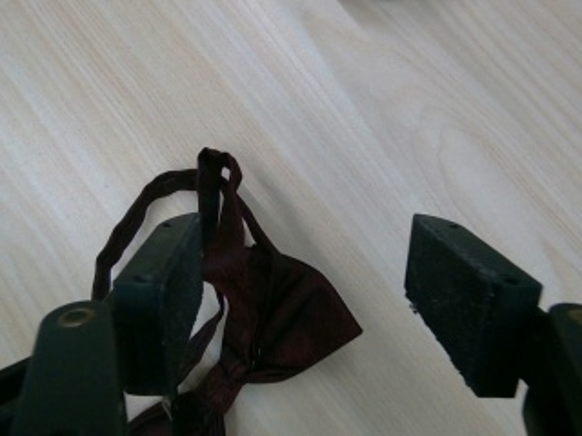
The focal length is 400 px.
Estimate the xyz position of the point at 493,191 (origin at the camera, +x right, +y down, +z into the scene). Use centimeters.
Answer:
(9.4, -1.2, 18.8)

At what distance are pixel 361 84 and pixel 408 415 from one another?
152 mm

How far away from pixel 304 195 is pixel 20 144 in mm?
136

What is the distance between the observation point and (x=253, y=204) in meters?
0.181

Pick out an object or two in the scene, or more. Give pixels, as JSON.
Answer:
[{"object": "dark red bow tie", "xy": [277, 318]}]

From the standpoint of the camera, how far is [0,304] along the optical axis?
168 mm

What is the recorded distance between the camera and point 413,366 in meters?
0.175

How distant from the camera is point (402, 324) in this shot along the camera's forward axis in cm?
17.7

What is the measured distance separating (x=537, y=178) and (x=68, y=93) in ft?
0.746

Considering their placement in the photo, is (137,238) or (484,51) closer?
(137,238)

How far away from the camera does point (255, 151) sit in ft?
0.607

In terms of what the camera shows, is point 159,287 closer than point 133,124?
Yes

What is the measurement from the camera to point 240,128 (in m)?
0.186

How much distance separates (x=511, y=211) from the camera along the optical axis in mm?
187

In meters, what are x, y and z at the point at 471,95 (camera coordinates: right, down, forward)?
(0.087, -0.059, 0.194)

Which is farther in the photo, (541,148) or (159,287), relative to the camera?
(541,148)

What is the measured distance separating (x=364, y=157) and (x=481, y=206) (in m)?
0.058

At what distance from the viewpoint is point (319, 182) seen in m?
0.184
